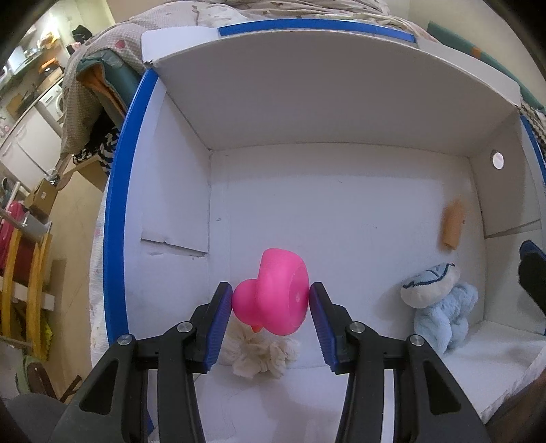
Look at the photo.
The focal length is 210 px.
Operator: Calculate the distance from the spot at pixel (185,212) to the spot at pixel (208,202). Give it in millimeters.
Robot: Roughly 52 mm.
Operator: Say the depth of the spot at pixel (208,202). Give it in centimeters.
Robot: 20.0 cm or so.
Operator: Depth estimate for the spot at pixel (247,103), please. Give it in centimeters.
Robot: 14.0 cm.
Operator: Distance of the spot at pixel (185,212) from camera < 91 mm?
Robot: No
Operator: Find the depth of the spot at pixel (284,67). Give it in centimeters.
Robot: The camera is 10.6 cm from the spot at pixel (284,67).
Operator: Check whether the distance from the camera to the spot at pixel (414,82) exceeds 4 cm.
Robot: Yes
